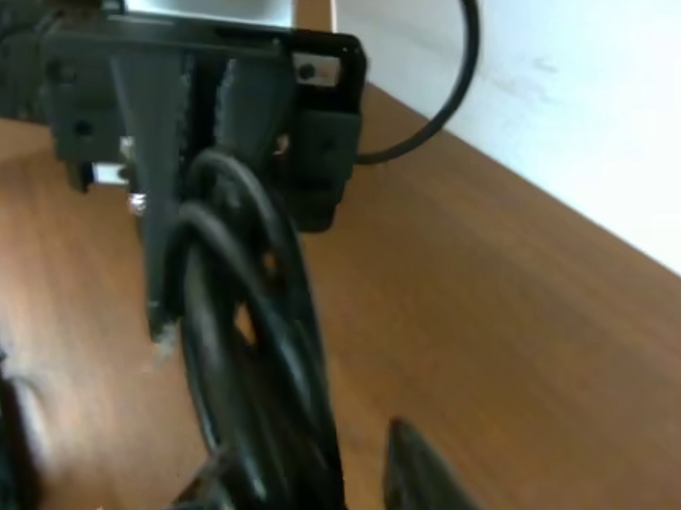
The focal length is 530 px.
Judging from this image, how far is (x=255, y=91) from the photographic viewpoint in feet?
0.479

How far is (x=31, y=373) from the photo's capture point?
1.886 feet

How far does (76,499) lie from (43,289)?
0.292 meters

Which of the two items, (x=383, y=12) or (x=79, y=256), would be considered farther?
(x=383, y=12)

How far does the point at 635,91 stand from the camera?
62.3cm

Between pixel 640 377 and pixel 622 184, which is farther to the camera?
pixel 622 184

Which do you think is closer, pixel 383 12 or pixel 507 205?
pixel 507 205

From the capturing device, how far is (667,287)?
0.649m

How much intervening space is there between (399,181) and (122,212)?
416 mm

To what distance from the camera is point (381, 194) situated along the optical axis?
2.605 ft

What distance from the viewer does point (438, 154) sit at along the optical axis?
86.8 cm

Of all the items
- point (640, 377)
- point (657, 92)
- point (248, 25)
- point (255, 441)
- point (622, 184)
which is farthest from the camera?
point (622, 184)

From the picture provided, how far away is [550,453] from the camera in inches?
19.77

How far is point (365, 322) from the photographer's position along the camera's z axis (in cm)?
61.9

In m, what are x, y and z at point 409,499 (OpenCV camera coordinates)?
(0.009, 0.031, 0.068)

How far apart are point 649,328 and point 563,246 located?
0.488ft

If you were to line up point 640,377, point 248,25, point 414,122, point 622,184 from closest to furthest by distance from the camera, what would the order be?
1. point 248,25
2. point 640,377
3. point 622,184
4. point 414,122

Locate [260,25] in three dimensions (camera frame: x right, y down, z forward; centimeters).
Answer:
(-2.5, -7.3, 16.7)

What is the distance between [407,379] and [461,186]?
35.5 centimetres

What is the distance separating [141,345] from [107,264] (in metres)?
0.154

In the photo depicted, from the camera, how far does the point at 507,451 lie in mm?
504

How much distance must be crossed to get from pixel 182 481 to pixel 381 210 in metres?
0.440

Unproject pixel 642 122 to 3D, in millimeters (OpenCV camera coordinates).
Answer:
(357, -157, 630)
